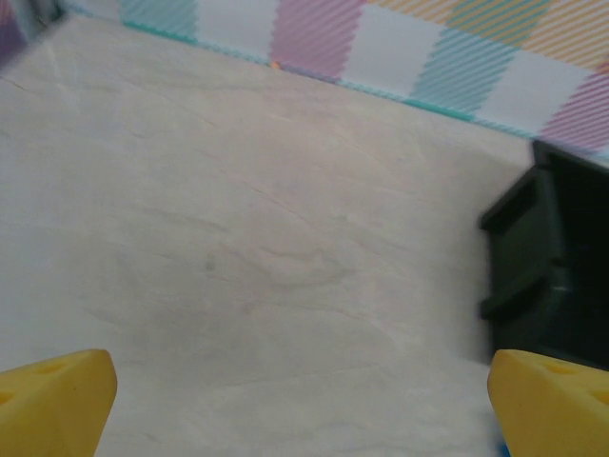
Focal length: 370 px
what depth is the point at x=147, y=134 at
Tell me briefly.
About 31.6 centimetres from the camera.

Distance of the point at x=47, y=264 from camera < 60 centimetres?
yep

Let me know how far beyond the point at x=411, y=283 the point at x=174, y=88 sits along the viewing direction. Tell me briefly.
Around 7.4 centimetres deeper.

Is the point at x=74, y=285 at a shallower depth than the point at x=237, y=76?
yep

